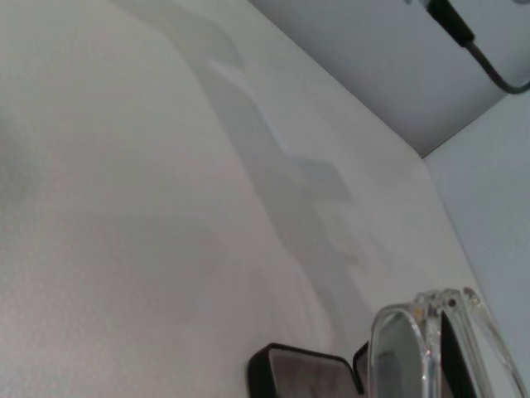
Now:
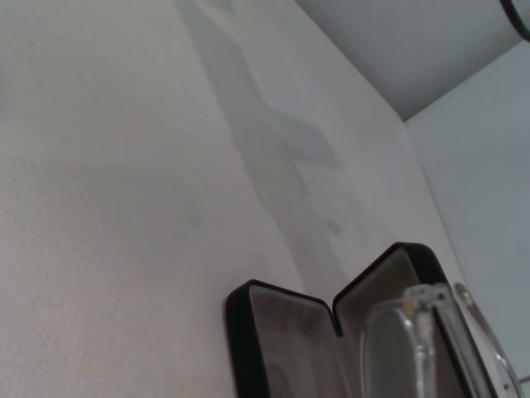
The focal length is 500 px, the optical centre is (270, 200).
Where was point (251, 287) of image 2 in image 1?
[271, 350]
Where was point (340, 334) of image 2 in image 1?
[362, 392]
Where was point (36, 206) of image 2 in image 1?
[69, 292]
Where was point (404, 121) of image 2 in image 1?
[422, 157]
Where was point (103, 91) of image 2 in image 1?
[126, 173]
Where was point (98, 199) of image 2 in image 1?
[124, 278]
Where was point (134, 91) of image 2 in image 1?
[155, 168]
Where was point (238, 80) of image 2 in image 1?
[253, 141]
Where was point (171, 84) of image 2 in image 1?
[189, 155]
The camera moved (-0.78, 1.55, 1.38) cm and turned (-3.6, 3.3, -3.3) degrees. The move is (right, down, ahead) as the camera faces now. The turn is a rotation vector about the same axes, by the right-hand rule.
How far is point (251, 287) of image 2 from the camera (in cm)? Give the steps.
Same point in image 1: (271, 350)
Lens distortion: small
Corrected for the turn = (271, 350) rotated by (3.6, -3.3, 3.3) degrees = (235, 316)
Shift in y = 316 − 287 = 29 px
Pixels from centre = 316 − 200 = 116 px
Depth = (focal length × move down − pixels from centre × move ahead) ÷ shift = (500 × 1.55 − 116 × 1.38) ÷ 29 = (775 − 160.08) ÷ 29 = 614.92 ÷ 29 = 21.2 cm
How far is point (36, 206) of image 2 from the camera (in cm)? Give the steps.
Same point in image 1: (69, 292)
Lens distortion: small
Corrected for the turn = (69, 292) rotated by (3.6, -3.3, 3.3) degrees = (33, 249)
Shift in y = 249 − 206 = 43 px
Pixels from centre = 249 − 200 = 49 px
Depth = (focal length × move down − pixels from centre × move ahead) ÷ shift = (500 × 1.55 − 49 × 1.38) ÷ 43 = (775 − 67.62) ÷ 43 = 707.38 ÷ 43 = 16.5 cm
